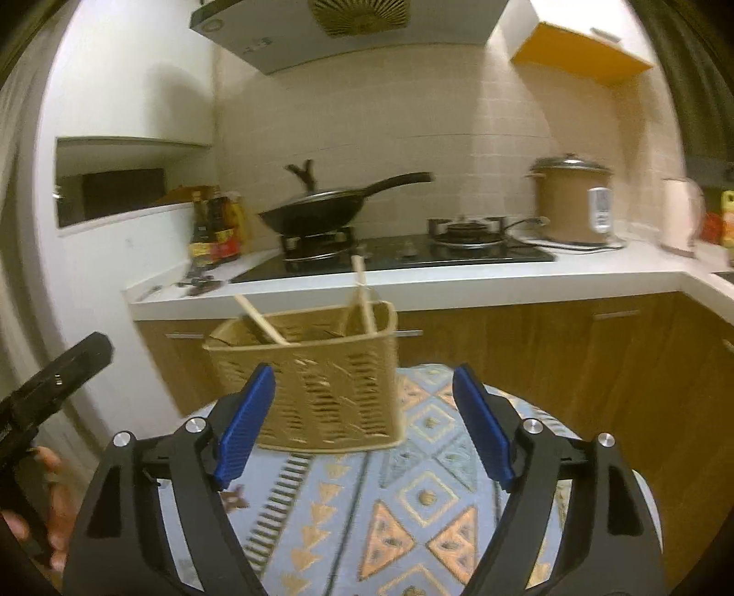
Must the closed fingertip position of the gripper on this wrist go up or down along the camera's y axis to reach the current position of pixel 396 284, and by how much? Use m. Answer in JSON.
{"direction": "up", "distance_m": 0.058}

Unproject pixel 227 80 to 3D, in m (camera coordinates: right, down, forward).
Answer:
(-0.605, -0.952, 0.848)

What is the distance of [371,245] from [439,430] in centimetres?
58.7

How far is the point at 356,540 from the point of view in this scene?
0.174m

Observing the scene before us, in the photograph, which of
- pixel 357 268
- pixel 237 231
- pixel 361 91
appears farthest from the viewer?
pixel 237 231

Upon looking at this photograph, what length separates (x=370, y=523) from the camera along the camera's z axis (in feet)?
0.622

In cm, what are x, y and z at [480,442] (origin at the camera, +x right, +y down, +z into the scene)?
(3.9, 4.8, 8.1)

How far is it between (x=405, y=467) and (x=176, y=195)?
44.37 inches

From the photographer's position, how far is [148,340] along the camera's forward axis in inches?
24.51

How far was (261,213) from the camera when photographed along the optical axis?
680 millimetres

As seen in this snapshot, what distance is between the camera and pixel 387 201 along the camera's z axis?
38.19 inches

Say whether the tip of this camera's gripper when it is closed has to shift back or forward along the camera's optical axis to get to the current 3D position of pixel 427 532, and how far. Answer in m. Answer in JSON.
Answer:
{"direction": "forward", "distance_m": 0.043}

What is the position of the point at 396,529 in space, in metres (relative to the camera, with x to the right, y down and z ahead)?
(0.027, 0.198, 0.180)

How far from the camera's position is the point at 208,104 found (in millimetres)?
846

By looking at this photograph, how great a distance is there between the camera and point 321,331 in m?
0.301

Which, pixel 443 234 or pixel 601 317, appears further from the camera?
pixel 443 234

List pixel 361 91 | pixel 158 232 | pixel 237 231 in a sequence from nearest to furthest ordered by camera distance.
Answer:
pixel 158 232
pixel 361 91
pixel 237 231

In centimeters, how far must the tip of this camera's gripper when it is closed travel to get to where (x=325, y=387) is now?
12.7

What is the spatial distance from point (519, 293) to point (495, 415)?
0.413 m

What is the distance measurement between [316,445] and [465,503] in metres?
0.167

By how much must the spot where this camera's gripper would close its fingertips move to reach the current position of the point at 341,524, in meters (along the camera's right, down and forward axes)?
(-0.022, 0.166, 0.062)

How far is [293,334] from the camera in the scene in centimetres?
30.4

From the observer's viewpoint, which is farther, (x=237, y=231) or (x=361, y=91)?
(x=237, y=231)

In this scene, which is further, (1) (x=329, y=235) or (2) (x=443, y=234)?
(1) (x=329, y=235)

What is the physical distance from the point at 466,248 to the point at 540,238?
294mm

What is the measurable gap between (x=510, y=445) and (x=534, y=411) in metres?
0.277

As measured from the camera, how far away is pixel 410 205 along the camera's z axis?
96.2 cm
